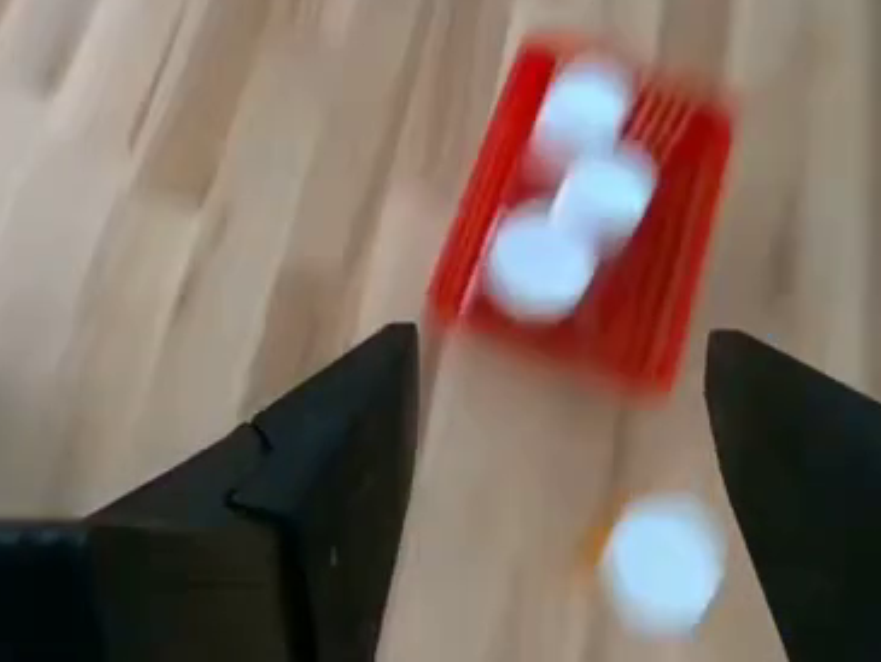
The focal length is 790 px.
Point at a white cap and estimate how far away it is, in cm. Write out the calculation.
Location: (660, 566)
Edges: (599, 566), (722, 566)
Span in pixels = 722 - 599 = 123 px
Physical span ~ 4.8 cm
Depth = focal length * physical span / span in pixels = 790 * 4.8 / 123 = 30.8 cm
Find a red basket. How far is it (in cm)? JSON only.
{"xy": [619, 339], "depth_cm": 34.8}
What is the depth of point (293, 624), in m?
0.06
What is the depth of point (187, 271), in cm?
38.1
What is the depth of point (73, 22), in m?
0.42
